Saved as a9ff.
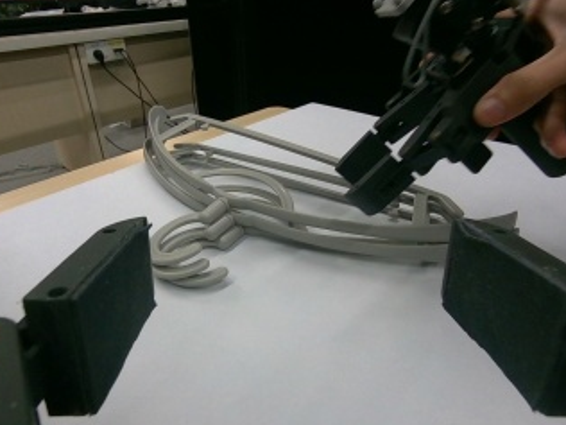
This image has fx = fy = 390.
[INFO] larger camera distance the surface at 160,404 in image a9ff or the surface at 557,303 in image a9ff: surface at 160,404 in image a9ff
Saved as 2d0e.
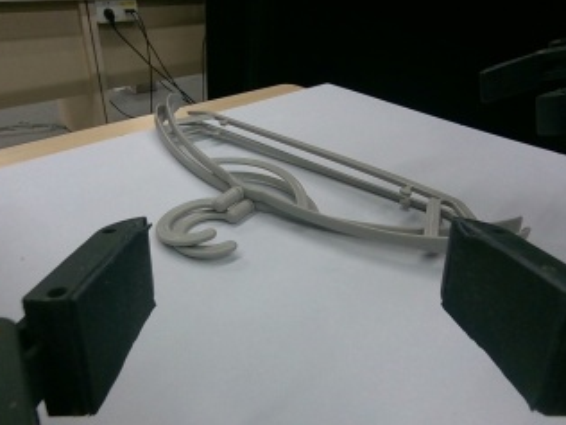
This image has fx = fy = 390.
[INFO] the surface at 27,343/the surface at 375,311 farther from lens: surface at 375,311
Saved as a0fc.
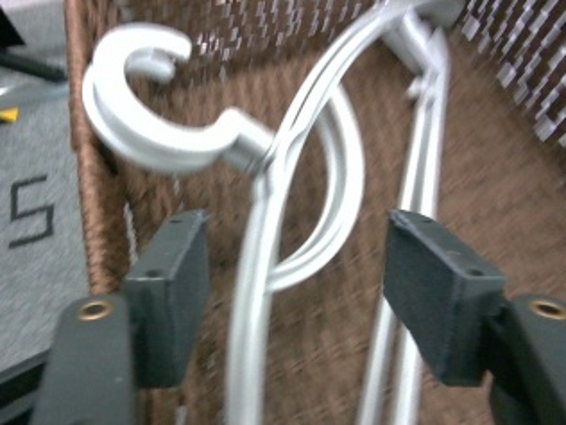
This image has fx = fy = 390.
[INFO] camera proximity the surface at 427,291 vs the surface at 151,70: surface at 427,291
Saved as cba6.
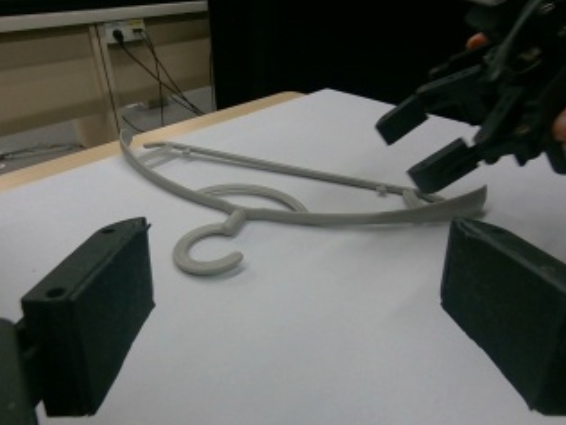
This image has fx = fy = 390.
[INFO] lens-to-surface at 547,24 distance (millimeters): 238
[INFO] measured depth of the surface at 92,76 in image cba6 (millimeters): 1542
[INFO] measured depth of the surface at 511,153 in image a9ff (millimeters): 508
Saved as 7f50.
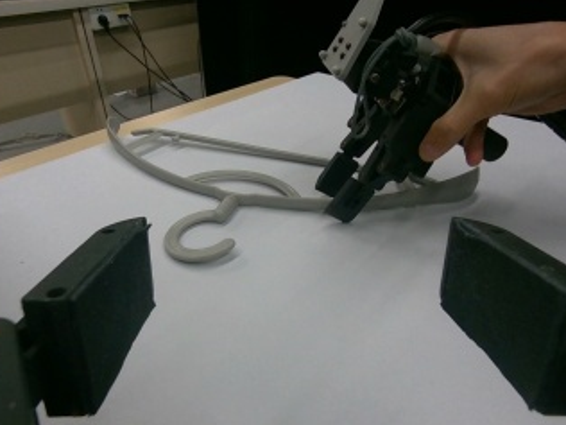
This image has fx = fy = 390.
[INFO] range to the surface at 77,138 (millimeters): 527
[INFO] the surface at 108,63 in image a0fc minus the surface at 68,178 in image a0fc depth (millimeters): -892
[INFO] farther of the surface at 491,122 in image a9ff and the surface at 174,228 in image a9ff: surface at 174,228 in image a9ff
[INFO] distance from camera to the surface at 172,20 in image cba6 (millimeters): 1649
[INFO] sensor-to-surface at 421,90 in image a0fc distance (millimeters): 284
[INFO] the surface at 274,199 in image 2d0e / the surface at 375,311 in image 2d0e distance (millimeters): 125
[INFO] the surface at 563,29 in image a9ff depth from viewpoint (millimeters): 238
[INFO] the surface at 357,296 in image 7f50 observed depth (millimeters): 268
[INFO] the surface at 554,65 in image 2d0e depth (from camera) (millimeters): 277
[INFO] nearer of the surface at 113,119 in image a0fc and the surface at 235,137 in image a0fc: surface at 113,119 in image a0fc
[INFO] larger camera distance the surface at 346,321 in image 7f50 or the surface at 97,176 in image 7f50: surface at 97,176 in image 7f50
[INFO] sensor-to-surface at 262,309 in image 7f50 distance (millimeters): 257
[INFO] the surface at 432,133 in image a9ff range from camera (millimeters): 225
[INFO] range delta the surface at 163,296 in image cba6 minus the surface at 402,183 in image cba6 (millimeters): -145
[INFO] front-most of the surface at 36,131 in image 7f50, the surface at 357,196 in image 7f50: surface at 357,196 in image 7f50
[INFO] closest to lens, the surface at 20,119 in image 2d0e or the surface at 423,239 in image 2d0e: surface at 423,239 in image 2d0e
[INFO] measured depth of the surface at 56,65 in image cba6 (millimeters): 1439
